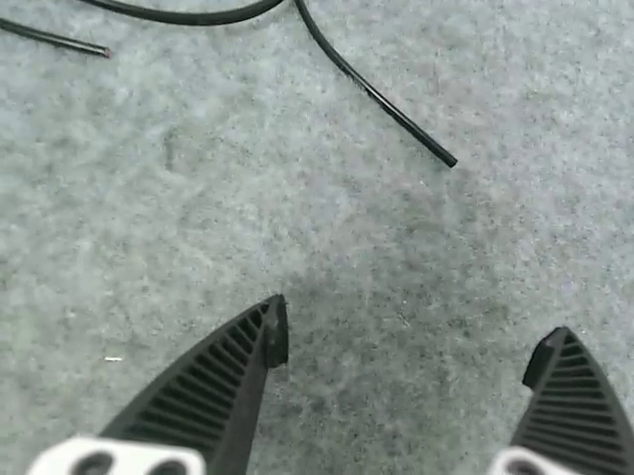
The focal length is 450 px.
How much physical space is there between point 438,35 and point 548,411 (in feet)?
0.530

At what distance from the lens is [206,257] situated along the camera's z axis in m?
0.145

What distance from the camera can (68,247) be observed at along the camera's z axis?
0.135 meters

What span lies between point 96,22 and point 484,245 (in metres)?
0.162

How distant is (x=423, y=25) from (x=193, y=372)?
0.561 ft

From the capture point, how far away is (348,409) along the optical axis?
14.6 cm

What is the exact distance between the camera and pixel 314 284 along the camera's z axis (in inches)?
6.01

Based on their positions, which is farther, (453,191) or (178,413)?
(453,191)

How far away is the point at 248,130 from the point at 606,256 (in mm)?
158

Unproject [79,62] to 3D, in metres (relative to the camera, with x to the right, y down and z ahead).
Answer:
(-0.082, -0.058, 0.149)

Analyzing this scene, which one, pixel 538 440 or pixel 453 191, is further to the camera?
pixel 453 191

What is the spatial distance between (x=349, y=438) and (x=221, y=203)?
8.8cm

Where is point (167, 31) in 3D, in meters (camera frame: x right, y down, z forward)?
(-0.056, -0.074, 0.160)

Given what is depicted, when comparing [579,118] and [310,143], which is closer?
[310,143]

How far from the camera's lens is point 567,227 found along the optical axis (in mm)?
189

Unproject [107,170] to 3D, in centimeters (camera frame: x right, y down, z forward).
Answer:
(-7.0, -2.1, 14.3)

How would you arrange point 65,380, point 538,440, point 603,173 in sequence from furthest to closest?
point 603,173, point 65,380, point 538,440

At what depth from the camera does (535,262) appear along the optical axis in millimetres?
180

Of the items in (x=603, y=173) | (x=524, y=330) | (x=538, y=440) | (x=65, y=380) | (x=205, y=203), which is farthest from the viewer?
(x=603, y=173)

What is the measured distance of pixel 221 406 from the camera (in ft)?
0.287

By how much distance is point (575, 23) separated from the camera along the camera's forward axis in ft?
0.725

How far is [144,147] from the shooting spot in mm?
147

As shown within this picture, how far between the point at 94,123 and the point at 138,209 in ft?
0.105
